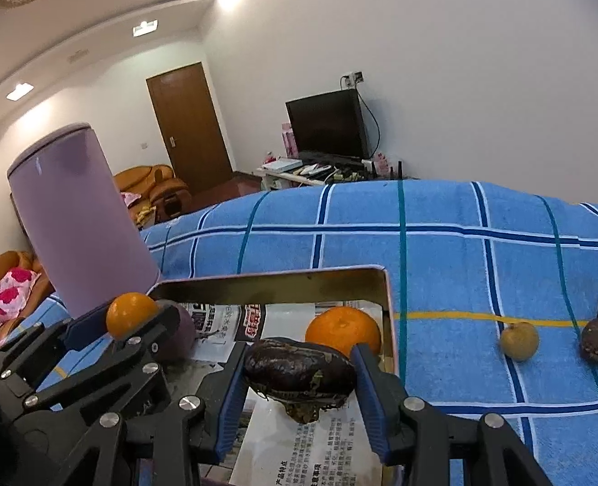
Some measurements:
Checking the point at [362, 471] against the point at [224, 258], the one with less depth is the point at [362, 471].
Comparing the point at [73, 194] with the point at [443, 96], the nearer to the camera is the point at [73, 194].
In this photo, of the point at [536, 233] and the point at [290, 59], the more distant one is the point at [290, 59].
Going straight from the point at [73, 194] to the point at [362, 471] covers thirty-two centimetres.
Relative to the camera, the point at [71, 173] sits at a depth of twenty centimetres.
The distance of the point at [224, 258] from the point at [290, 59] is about two hundred twenty-three centimetres.
